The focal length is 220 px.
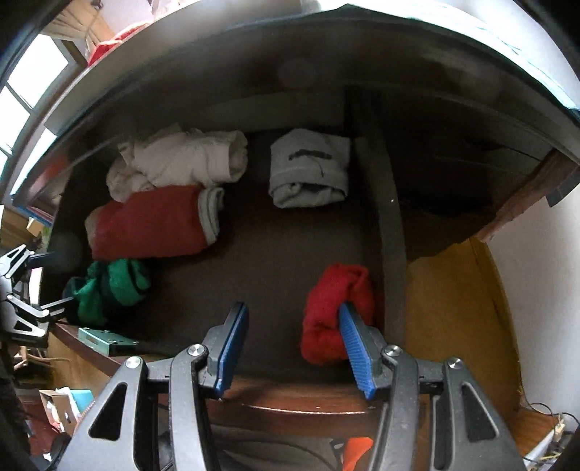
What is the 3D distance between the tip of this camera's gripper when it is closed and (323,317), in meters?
0.018

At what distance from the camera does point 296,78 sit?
115 millimetres

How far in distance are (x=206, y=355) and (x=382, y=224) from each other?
0.116 m

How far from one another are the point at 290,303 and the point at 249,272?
0.046 metres

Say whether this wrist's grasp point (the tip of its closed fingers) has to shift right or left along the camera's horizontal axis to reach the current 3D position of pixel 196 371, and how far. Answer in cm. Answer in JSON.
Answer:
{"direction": "left", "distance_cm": 3.7}

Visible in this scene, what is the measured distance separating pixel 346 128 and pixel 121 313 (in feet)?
1.013

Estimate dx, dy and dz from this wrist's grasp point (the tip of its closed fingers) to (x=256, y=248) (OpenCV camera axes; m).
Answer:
(-0.033, -0.038, 0.069)

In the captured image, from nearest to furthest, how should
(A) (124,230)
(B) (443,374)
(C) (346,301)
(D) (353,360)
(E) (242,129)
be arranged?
(B) (443,374) → (D) (353,360) → (C) (346,301) → (A) (124,230) → (E) (242,129)

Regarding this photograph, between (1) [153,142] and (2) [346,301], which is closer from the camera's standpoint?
(2) [346,301]

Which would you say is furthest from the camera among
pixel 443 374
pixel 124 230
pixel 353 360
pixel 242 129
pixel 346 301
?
pixel 242 129

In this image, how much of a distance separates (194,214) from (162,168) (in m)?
0.073

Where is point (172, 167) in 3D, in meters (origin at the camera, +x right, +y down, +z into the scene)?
(-0.122, -0.084, 0.193)

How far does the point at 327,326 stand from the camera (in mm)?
125

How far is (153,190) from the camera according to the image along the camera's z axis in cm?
18.5

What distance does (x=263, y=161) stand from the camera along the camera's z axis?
0.225 metres

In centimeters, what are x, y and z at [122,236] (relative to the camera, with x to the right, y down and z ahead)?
(-15.9, -1.2, 16.6)

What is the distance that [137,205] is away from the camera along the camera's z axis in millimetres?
171

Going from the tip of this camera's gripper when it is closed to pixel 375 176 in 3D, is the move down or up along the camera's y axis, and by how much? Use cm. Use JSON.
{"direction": "up", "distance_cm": 8.5}

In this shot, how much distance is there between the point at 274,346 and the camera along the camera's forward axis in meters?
0.165

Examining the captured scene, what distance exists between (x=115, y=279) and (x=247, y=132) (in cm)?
21.2

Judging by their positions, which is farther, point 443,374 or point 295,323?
point 295,323

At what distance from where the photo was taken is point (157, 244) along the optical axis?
176 mm

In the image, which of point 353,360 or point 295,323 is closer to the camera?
point 353,360

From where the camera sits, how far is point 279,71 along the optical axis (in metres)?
0.109

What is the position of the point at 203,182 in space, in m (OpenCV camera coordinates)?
(-0.087, -0.066, 0.201)

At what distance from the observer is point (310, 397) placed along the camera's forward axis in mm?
91

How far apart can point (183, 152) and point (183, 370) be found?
0.199 meters
